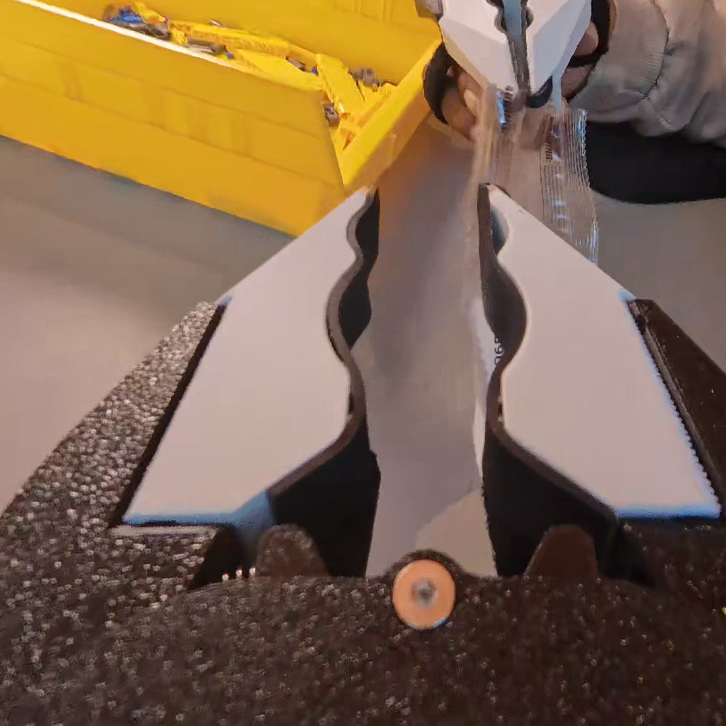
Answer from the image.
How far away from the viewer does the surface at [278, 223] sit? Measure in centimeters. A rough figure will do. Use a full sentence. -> The distance between the lens and the surface at [278, 223] is 30 centimeters.
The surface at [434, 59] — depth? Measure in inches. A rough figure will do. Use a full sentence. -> The z-distance from the camera to the surface at [434, 59] is 10 inches.
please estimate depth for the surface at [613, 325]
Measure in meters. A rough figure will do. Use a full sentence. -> Measured from the camera, the surface at [613, 325] is 0.09 meters away.
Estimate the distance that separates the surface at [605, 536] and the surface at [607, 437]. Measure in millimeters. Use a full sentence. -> The straight-line distance between the surface at [605, 536] and the surface at [607, 437] is 13 millimeters.
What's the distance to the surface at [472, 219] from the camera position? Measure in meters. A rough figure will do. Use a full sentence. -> The surface at [472, 219] has a depth from the camera of 0.32 meters.
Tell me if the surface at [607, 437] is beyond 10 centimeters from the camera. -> Nope.
